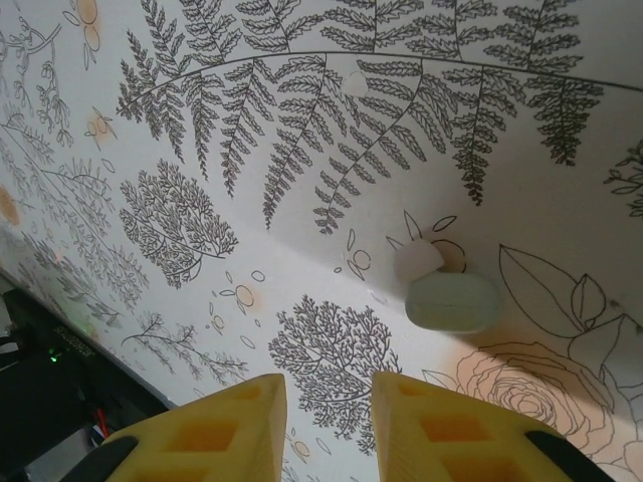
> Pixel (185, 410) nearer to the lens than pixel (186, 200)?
yes
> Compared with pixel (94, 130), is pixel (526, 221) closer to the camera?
yes
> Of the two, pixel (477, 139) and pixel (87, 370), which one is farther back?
pixel (87, 370)
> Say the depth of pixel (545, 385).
about 96 millimeters
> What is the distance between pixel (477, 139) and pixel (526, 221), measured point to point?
about 21 millimeters
